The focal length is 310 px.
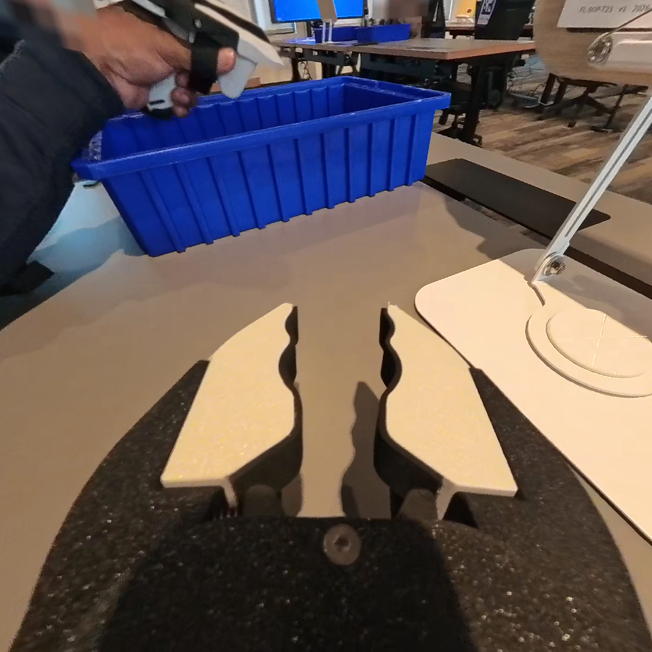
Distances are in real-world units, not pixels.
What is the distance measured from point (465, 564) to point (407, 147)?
0.461m

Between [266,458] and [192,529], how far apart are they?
19 mm

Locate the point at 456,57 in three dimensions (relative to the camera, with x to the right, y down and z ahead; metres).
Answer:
(0.750, -1.538, 1.747)

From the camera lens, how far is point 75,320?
28.5cm

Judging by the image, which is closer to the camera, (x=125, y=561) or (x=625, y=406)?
(x=125, y=561)

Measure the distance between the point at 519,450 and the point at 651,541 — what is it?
142 millimetres

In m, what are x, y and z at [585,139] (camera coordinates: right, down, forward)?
(2.449, -1.751, 2.814)

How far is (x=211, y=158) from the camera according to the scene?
1.010 ft

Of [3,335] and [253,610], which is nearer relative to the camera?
[253,610]

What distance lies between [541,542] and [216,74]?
426 mm

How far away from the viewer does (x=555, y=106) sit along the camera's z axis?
342.5 centimetres

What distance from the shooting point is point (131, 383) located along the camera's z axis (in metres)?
0.228

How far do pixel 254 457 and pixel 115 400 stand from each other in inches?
7.87

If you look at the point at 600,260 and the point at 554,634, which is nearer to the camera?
the point at 554,634

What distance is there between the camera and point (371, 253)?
32.6 cm

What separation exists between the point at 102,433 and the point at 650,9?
1.312 feet

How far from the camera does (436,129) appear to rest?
3386mm

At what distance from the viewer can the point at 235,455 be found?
0.222 ft

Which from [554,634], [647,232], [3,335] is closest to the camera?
[554,634]

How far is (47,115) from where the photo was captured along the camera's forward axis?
0.267 m

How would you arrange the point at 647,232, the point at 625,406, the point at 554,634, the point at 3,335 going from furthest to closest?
the point at 647,232, the point at 3,335, the point at 625,406, the point at 554,634

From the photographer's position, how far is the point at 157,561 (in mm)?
48

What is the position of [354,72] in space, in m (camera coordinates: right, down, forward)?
(0.370, -3.160, 3.868)
